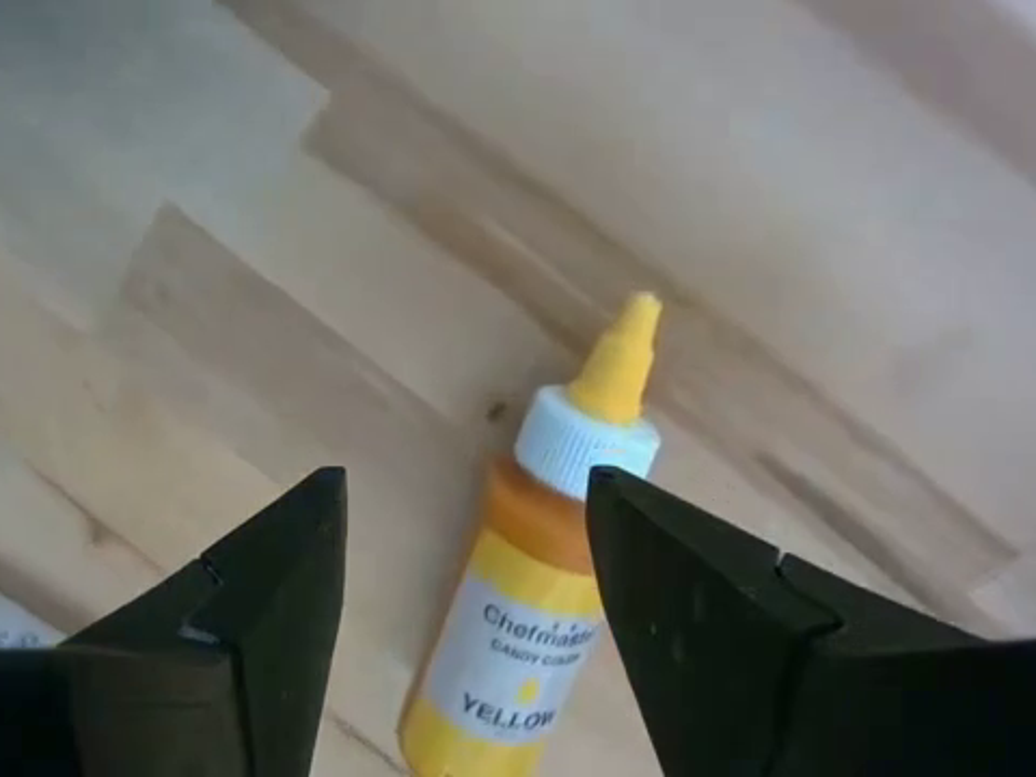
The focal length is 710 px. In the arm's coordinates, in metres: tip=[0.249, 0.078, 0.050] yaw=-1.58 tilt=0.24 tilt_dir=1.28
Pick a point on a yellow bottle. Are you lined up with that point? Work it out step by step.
Yellow bottle: pixel (532, 566)
Going straight down, the gripper lands at: (521, 391)
Gap right in the image ≈ 0.006 m
Gap up in the image ≈ -0.026 m
Image right, in the arm's axes = (cos(yaw), sin(yaw)) = (cos(-1.58), sin(-1.58)) = (-0.009, -1.000)
Image up, in the arm's axes = (-sin(yaw), cos(yaw)) = (1.000, -0.009)
Move = gap right × image right + gap up × image up = 0.006 × (-0.009, -1.000) + (-0.026) × (1.000, -0.009) = (-0.026, -0.006) m
Target = tip + move = (0.249, 0.078) + (-0.026, -0.006) = (0.223, 0.072) m
Length of the move = √((-0.026)² + (-0.006)²) = 0.027 m
Lined up (within 0.02 m)? 0.027 ≥ 0.02, so no
